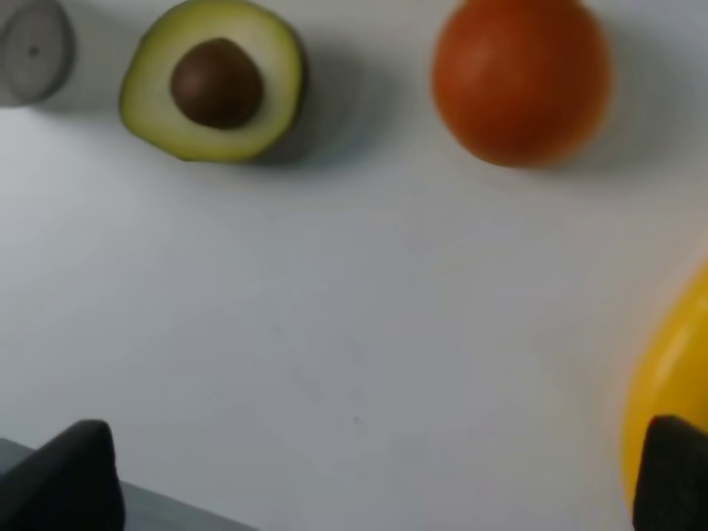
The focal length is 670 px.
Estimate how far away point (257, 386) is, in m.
0.33
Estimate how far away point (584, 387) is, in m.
0.29
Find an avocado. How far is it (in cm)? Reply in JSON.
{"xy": [215, 80], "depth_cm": 27.4}
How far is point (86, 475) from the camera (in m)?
0.10
